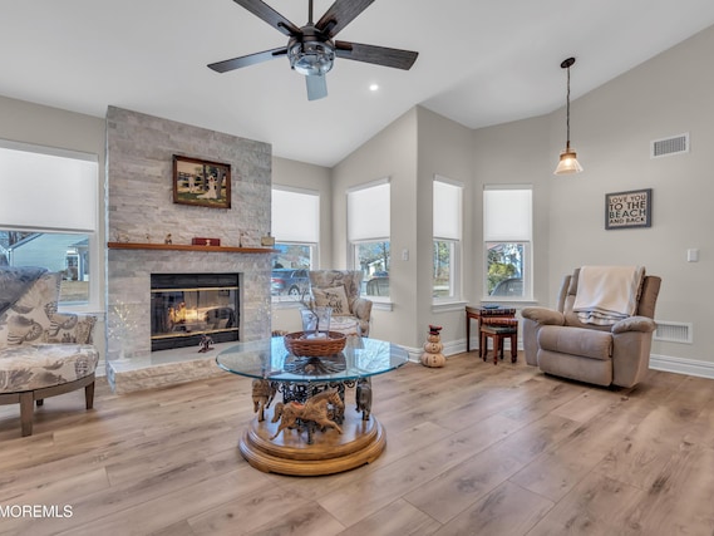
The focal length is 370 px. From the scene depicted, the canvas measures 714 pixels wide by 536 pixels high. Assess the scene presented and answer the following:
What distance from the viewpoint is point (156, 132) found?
152 inches

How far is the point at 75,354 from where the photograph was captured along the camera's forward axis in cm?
269

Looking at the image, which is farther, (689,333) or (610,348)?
(689,333)

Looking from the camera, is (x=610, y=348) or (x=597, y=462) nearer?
(x=597, y=462)

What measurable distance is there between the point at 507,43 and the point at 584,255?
2.67 meters

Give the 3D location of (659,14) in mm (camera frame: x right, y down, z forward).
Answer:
(2823, -2370, 3533)

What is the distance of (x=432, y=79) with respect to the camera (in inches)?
155

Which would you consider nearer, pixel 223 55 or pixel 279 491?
pixel 279 491

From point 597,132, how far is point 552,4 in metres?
1.99

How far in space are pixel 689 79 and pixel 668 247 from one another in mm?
1750

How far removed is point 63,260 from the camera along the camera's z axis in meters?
3.71

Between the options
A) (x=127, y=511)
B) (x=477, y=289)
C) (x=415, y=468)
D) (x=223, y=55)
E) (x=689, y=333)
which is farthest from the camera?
(x=477, y=289)

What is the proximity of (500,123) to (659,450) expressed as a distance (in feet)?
13.4

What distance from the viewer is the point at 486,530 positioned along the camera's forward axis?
1.60 meters

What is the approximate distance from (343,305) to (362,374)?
102 inches

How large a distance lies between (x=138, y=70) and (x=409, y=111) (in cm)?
282

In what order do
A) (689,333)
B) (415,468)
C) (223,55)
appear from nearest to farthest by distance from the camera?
(415,468), (223,55), (689,333)

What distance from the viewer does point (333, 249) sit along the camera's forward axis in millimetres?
5688

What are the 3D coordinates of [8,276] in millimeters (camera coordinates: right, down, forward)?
(-2784, 70, 2894)

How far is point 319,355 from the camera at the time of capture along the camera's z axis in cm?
230

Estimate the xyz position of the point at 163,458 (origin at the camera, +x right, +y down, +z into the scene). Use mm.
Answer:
(-1130, 1113, 2139)

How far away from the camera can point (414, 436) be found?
96.3 inches

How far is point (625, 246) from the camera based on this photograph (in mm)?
4378
